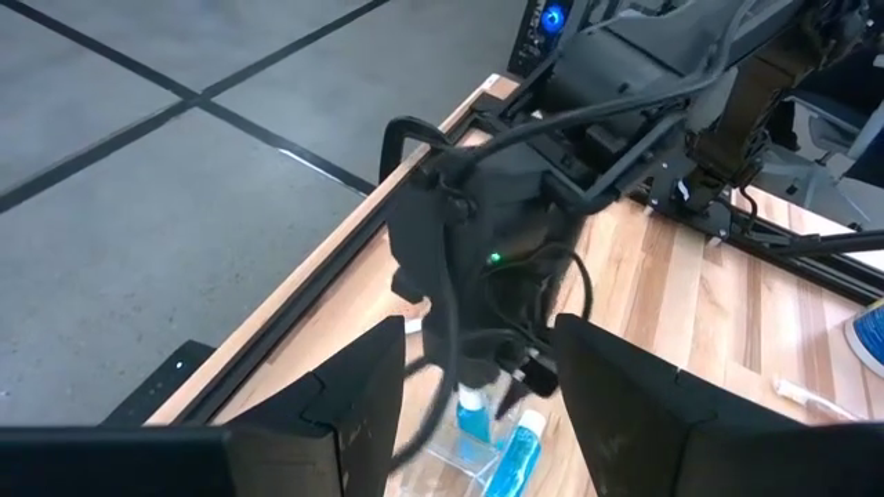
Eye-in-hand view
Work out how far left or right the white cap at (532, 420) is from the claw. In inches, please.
Right 2.9 inches.

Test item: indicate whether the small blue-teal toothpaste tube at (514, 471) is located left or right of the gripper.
Right.

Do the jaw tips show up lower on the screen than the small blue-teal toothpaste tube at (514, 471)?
No.

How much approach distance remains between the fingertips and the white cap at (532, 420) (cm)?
25.3 centimetres.

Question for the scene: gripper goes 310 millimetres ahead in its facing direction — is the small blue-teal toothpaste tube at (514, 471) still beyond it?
No.

